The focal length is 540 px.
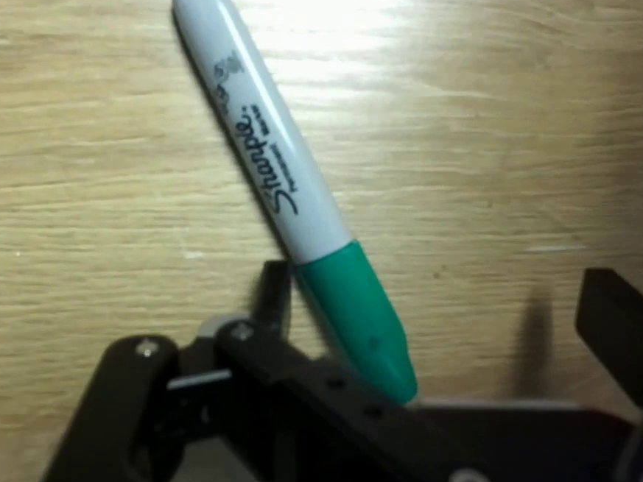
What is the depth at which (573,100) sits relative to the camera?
18.2 centimetres

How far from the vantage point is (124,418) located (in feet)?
0.295

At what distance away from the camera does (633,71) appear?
7.27 inches

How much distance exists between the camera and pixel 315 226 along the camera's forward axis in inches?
6.02

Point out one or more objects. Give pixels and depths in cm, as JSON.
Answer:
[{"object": "marker", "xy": [289, 188], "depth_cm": 15.3}]

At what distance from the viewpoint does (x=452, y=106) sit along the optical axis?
17.6 cm

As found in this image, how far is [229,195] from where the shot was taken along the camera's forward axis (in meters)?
0.168

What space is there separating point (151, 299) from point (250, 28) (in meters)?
0.089

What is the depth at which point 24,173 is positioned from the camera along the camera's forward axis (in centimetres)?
15.9

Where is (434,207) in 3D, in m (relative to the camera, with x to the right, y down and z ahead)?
(0.037, -0.011, 0.178)

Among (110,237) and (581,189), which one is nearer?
(110,237)

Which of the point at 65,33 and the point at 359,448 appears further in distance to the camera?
the point at 65,33

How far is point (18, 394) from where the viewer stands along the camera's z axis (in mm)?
165

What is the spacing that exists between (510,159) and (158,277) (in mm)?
121

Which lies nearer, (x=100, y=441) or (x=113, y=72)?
(x=100, y=441)

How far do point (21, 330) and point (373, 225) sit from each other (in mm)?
113

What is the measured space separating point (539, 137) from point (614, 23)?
0.155 ft

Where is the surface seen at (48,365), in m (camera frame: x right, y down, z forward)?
(-0.083, 0.038, 0.165)
